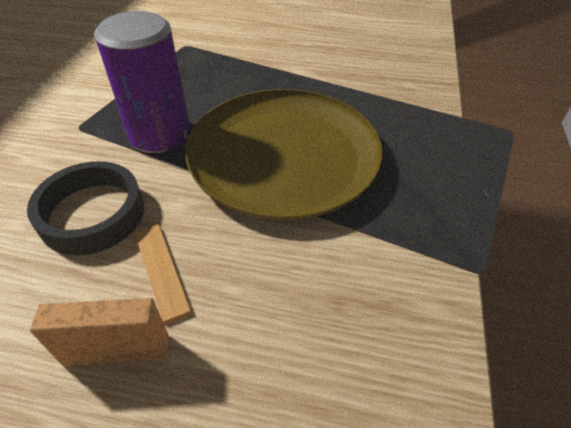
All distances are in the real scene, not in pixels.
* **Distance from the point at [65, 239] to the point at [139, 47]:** 17cm
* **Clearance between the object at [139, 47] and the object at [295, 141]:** 1cm
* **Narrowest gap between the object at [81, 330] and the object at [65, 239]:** 8cm
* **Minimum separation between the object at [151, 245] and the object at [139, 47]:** 10cm
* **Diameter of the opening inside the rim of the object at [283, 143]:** 19cm
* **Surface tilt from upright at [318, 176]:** 90°
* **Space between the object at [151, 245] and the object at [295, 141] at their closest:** 5cm
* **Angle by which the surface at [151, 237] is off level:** 0°
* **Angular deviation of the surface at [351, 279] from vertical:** 90°
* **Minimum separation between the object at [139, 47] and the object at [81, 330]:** 20cm
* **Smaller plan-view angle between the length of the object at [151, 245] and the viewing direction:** 26°
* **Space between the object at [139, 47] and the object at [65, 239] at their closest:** 4cm
